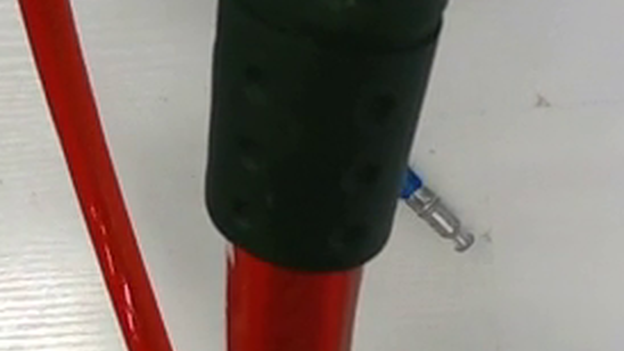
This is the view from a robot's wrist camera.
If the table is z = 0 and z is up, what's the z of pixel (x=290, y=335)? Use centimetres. Pixel (x=290, y=335) is 27.5 centimetres above the table.
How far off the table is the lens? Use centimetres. The camera is 35.7 centimetres above the table.
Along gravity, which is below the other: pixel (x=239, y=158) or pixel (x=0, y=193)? The one that's lower is pixel (x=0, y=193).
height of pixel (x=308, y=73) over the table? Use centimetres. Relative to the table, the height of pixel (x=308, y=73) is 29.5 centimetres.
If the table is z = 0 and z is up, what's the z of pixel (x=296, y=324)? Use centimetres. Relative to the table, the height of pixel (x=296, y=324) is 27.7 centimetres.
